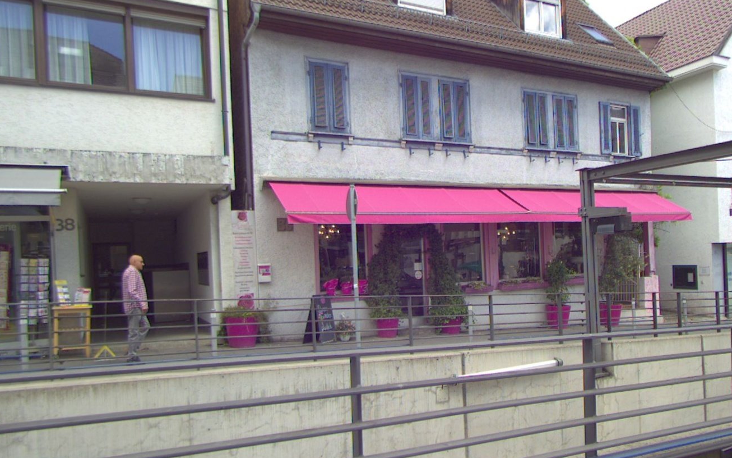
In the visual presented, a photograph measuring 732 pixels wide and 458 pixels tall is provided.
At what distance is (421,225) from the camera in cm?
1332

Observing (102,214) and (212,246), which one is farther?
(102,214)

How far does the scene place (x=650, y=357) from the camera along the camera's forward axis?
6.47m

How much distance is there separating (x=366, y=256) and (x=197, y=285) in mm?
4019

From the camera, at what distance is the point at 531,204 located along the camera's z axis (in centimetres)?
1332

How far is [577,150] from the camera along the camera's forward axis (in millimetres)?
15593

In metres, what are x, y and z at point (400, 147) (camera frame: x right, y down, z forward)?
(0.84, -1.87, 13.28)

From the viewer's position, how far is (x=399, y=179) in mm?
12913

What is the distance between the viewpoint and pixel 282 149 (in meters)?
12.1

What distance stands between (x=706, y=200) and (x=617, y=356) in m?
15.0

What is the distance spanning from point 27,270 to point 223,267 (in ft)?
10.8

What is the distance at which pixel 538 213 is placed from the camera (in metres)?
13.2

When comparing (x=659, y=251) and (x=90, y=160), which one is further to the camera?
(x=659, y=251)

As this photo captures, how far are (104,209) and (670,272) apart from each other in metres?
18.8

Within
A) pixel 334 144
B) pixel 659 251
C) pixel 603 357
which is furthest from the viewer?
pixel 659 251

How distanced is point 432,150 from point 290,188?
4.02 metres

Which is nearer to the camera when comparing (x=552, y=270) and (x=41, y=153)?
(x=41, y=153)

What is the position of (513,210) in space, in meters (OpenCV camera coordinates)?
(3.52, -0.43, 12.89)

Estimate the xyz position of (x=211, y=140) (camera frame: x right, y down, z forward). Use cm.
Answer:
(-307, -170, 1150)

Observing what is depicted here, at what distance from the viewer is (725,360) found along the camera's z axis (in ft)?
22.9

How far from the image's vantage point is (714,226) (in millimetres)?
17876

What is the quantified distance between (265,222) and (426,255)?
396cm

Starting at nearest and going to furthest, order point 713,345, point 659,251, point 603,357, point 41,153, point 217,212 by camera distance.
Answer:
point 603,357 → point 713,345 → point 41,153 → point 217,212 → point 659,251
